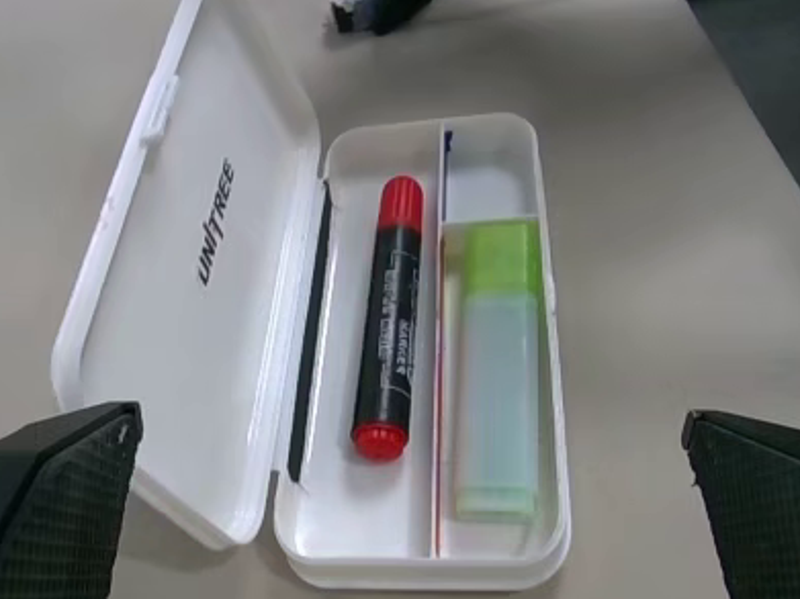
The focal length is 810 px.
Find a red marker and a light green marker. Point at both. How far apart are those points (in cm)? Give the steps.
Red marker: pixel (387, 317), depth ≈ 27.7 cm
Light green marker: pixel (496, 369), depth ≈ 27.1 cm
Gap in the image plane ≈ 4.0 cm
Depth gap = 27.7 − 27.1 = 0.6 cm
Distance = √(gap in the image plane² + depth gap²) = √(4.0² + 0.6²) = 4.0 cm
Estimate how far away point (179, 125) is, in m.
0.24
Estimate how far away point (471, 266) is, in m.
0.29
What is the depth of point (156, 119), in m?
0.22
